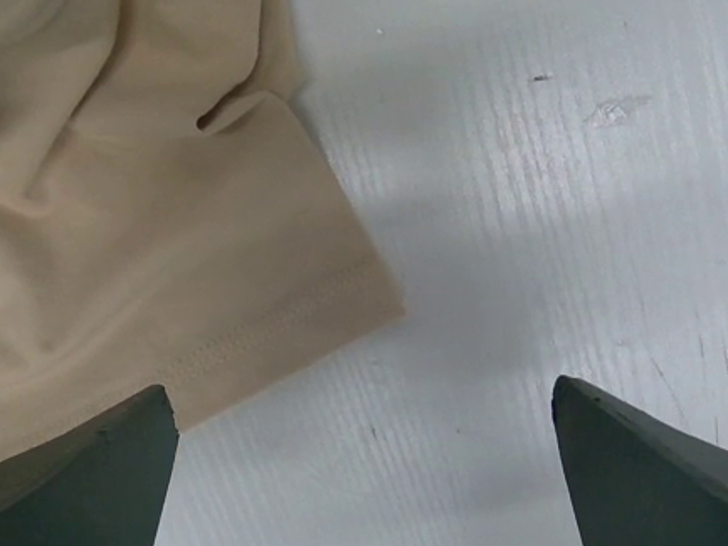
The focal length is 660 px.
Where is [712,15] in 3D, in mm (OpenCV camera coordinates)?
(98, -72, 187)

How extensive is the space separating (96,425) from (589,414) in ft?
0.30

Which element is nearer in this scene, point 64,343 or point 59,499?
point 59,499

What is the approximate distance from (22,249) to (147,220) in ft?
0.13

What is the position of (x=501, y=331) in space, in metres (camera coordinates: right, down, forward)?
(0.044, 0.019, 0.206)

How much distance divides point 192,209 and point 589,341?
13.1 cm

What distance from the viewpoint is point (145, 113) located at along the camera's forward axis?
0.20 metres

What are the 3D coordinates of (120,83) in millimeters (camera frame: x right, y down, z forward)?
(-73, -57, 201)

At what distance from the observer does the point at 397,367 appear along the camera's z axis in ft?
0.69

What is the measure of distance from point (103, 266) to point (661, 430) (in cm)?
17.2

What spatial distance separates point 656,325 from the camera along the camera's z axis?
20.1cm

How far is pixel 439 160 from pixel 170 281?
93 mm

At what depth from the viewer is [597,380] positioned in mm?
205

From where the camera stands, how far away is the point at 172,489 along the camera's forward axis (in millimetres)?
225

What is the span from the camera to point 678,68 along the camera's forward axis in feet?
0.62

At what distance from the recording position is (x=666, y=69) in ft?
0.62

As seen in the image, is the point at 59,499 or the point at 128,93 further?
the point at 128,93

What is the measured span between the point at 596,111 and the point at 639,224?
0.118ft

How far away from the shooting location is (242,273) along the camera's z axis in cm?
20.8

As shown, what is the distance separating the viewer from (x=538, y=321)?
0.669 feet
